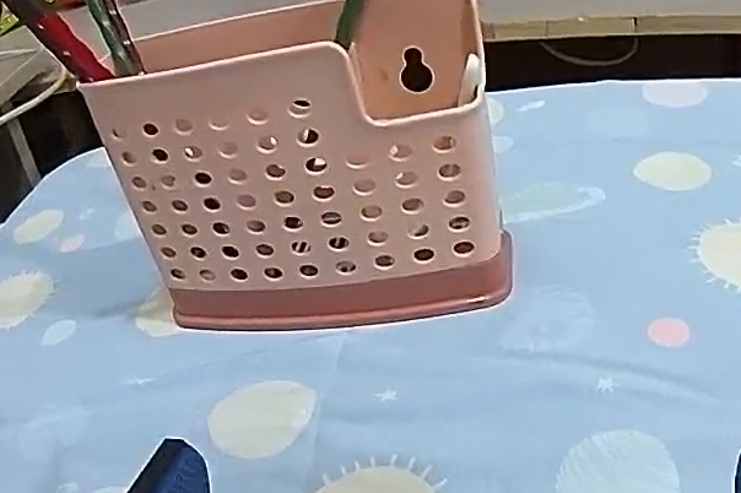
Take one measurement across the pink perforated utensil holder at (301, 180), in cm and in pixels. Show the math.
Real size ≈ 15.9 cm
Edge pixels: (273, 11), (323, 327)
Apparent size = √((323 − 273)² + (327 − 11)²) = 320 px
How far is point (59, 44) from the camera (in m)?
0.291
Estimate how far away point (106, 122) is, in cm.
32.2
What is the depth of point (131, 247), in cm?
46.5
